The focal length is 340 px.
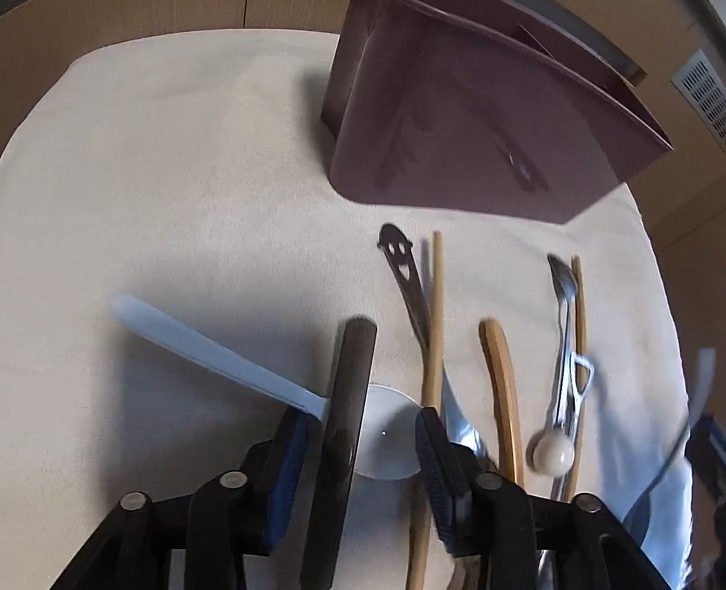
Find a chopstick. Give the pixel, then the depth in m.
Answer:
(433, 337), 0.141 m

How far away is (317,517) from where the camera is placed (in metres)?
0.099

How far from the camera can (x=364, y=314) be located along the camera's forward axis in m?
0.141

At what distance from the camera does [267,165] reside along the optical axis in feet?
0.522

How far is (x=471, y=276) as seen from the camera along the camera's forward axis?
0.165 meters

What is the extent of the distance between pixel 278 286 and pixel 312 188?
5.5 centimetres

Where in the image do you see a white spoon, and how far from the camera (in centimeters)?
(201, 348), 11.6 centimeters

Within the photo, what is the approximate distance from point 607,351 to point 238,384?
8.24 inches

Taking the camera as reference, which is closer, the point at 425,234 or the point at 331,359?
the point at 331,359

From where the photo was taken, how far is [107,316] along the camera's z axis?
0.111m

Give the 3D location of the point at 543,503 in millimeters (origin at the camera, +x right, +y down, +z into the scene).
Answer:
(45, 50, 64)

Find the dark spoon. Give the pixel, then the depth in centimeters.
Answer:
[352, 393], 11.8 centimeters

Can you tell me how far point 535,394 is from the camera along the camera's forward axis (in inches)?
5.86

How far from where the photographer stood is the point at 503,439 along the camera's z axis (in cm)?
13.4

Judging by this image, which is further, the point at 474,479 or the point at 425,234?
the point at 425,234

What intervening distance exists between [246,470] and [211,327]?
2.49 inches

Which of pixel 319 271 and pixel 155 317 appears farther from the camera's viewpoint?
pixel 319 271

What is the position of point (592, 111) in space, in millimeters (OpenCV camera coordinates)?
(97, -81, 107)

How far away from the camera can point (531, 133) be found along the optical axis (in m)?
0.124

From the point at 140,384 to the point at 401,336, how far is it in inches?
4.21
